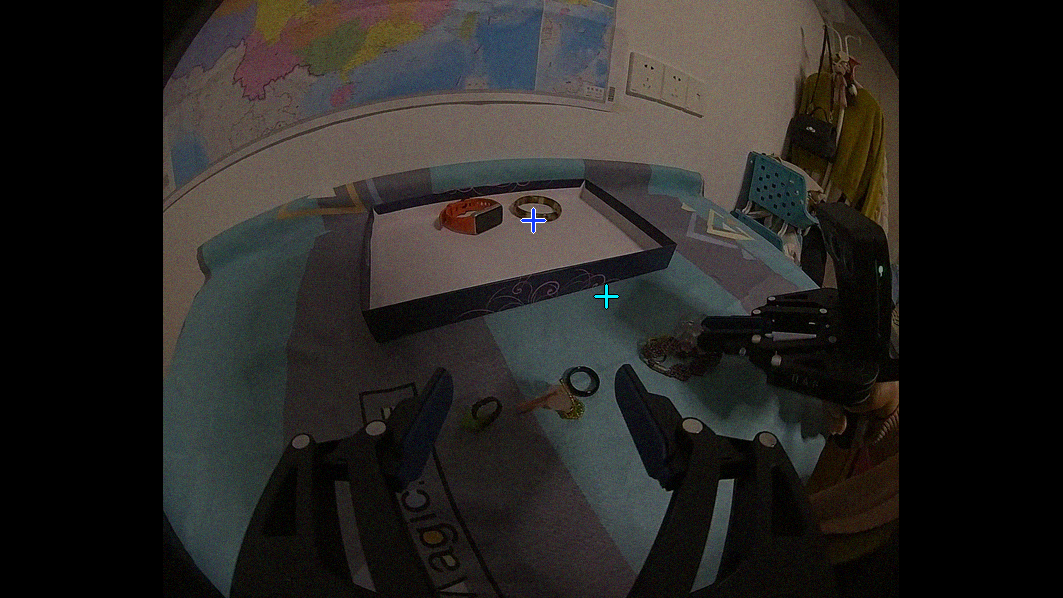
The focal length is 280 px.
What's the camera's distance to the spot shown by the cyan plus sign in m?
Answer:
0.245 meters
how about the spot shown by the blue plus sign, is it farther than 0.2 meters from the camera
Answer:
yes
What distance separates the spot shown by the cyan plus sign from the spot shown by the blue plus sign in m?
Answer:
0.141 meters
